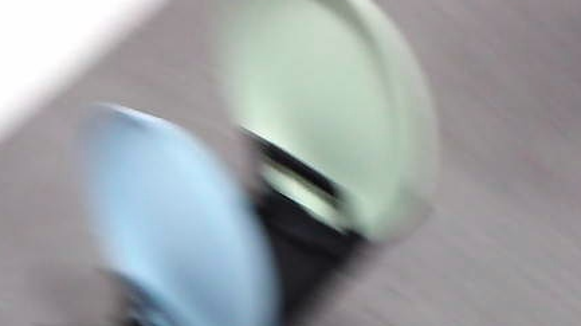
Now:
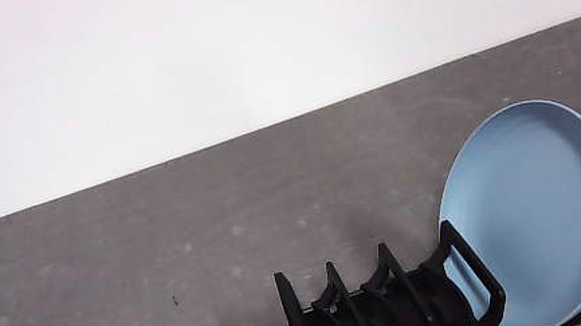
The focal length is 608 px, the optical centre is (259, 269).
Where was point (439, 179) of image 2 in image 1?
hidden
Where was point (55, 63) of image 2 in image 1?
out of view
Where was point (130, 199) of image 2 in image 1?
out of view
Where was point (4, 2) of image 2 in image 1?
out of view
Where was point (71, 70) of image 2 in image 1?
out of view
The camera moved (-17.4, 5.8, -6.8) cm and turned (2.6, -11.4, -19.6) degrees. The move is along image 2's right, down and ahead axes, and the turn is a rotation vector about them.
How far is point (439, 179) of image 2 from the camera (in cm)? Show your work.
Same point in image 1: hidden, so can't triangulate
Depth ≈ 73.0 cm
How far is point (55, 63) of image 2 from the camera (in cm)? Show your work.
Same point in image 1: out of view, so can't triangulate
Depth ≈ 76.1 cm
